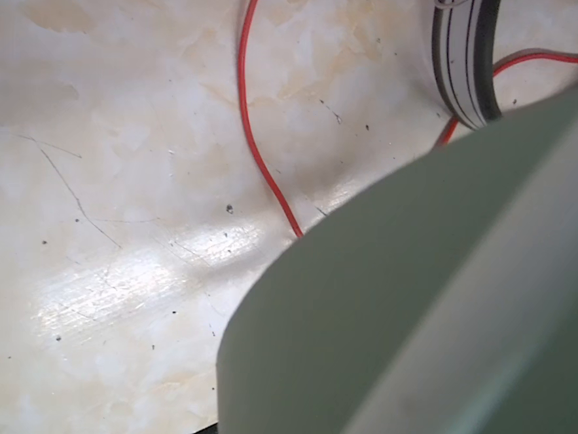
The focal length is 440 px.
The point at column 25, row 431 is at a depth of 8.4 inches.
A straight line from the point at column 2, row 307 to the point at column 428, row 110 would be 9.8 inches long.
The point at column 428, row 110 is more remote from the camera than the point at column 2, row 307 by 2.9 inches.
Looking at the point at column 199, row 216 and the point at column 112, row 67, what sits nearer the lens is the point at column 112, row 67.
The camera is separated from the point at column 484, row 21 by 8.4 inches.
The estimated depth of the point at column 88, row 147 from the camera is 7.6 inches.
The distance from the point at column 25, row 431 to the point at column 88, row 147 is 5.6 inches.
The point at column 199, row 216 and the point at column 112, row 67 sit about 3.1 inches from each other.
